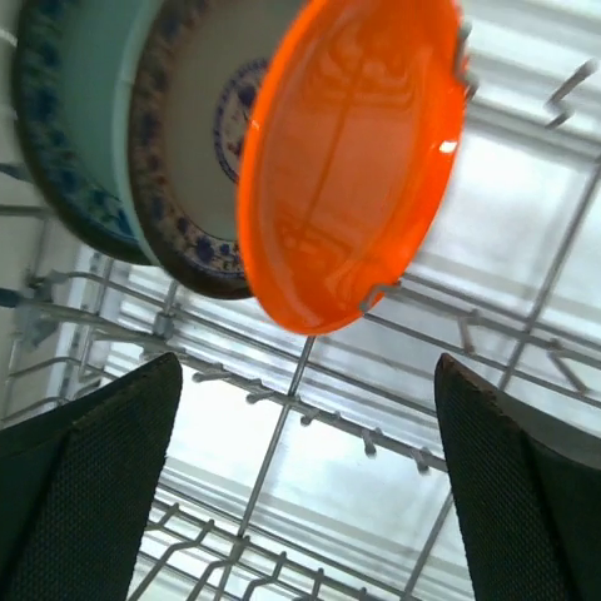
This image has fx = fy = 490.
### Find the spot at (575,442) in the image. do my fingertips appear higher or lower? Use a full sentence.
In the image, the fingertips appear higher than the spot at (575,442).

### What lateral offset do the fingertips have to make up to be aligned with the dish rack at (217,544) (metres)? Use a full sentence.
Seen from the wrist camera, the dish rack at (217,544) is offset from the fingertips by 0.067 m to the left.

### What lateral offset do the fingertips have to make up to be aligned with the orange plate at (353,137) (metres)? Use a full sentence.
Seen from the wrist camera, the orange plate at (353,137) is offset from the fingertips by 0.017 m to the right.

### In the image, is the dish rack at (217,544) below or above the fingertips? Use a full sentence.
The dish rack at (217,544) appears below the fingertips in the image.

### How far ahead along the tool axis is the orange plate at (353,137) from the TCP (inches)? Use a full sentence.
Counting only the direction the gripper points, the orange plate at (353,137) is ahead of the jaw tips by 3.7 in.

